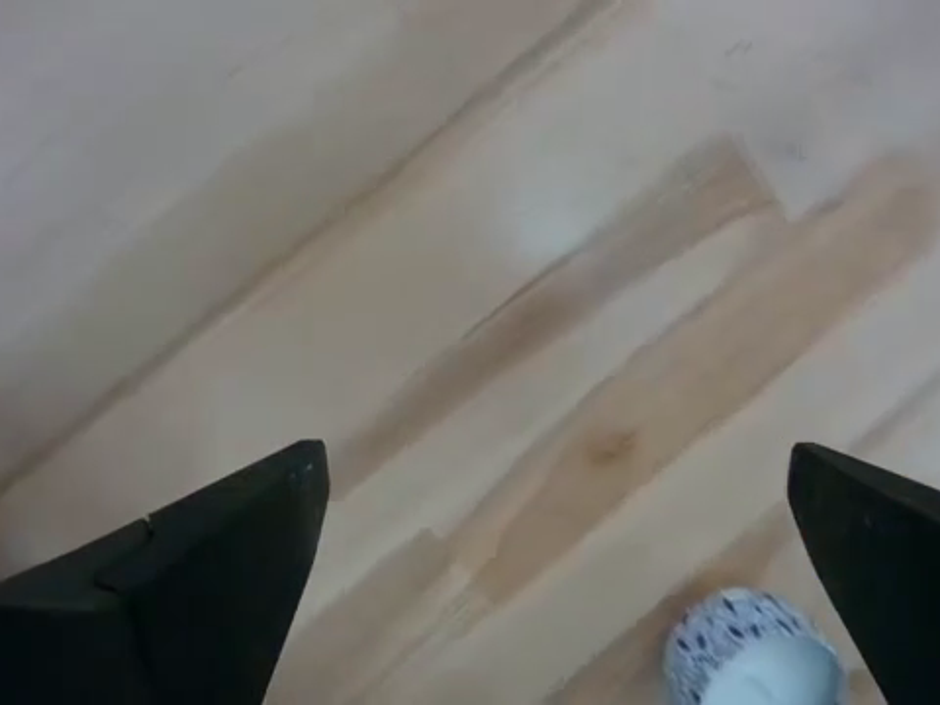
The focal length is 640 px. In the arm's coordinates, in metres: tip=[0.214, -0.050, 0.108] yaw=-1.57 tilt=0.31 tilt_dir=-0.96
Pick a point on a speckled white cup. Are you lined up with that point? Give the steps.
Speckled white cup: pixel (751, 657)
Where the gripper would land: (457, 363)
Gap right in the picture ≈ 0.096 m
Gap up in the picture ≈ -0.103 m
Picture right, in the arm's axes = (cos(yaw), sin(yaw)) = (cos(-1.57), sin(-1.57)) = (0.001, -1.000)
Picture up, in the arm's axes = (-sin(yaw), cos(yaw)) = (1.000, 0.001)
Move = gap right · picture right + gap up · picture up = 0.096 · (0.001, -1.000) + (-0.103) · (1.000, 0.001) = (-0.103, -0.096) m
Target = tip + move = (0.214, -0.050) + (-0.103, -0.096) = (0.111, -0.146) m
Length of the move = √((-0.103)² + (-0.096)²) = 0.141 m
Lined up (within 0.02 m)? 0.141 ≥ 0.02, so no
